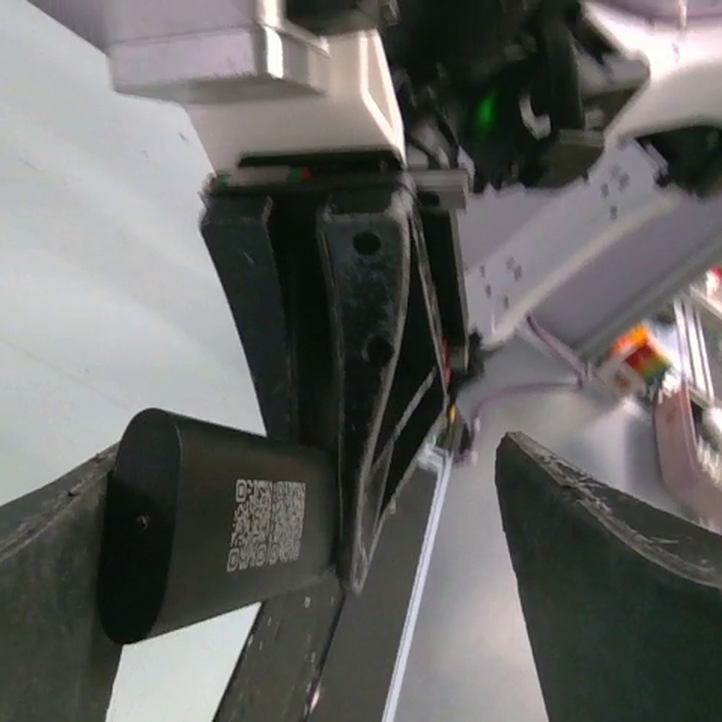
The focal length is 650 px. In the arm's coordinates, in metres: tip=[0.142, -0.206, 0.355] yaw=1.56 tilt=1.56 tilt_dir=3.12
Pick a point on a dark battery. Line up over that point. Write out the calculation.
Dark battery: at (220, 518)
Where the gripper would land: (295, 476)
Gap right in the picture ~ -0.023 m
Gap up in the picture ~ -0.022 m
Picture right, in the arm's axes = (cos(yaw), sin(yaw)) = (cos(1.56), sin(1.56)) = (0.011, 1.000)
Picture up, in the arm's axes = (-sin(yaw), cos(yaw)) = (-1.000, 0.011)
Move = gap right * picture right + gap up * picture up = -0.023 * (0.011, 1.000) + (-0.022) * (-1.000, 0.011) = (0.022, -0.023) m
New position = tip + move = (0.142, -0.206) + (0.022, -0.023) = (0.164, -0.229) m
Length of the move = sqrt(0.022**2 + (-0.023)**2) = 0.032 m
Lined up before the move (within 0.02 m)? 0.032 >= 0.02, so no
